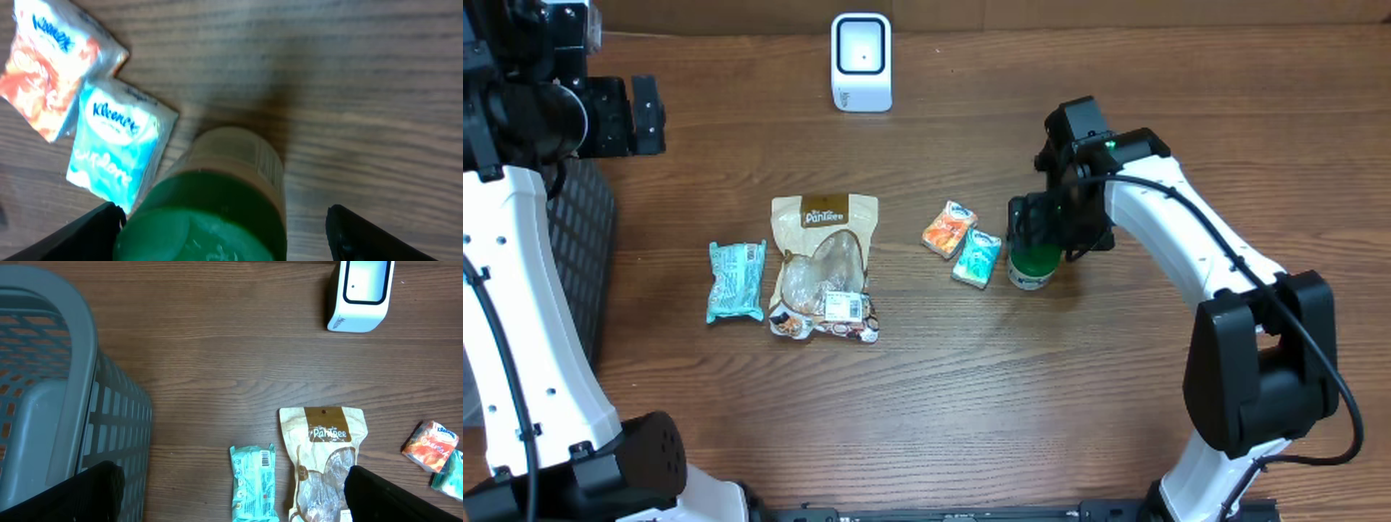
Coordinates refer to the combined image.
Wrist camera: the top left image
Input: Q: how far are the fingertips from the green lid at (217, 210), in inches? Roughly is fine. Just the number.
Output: 1
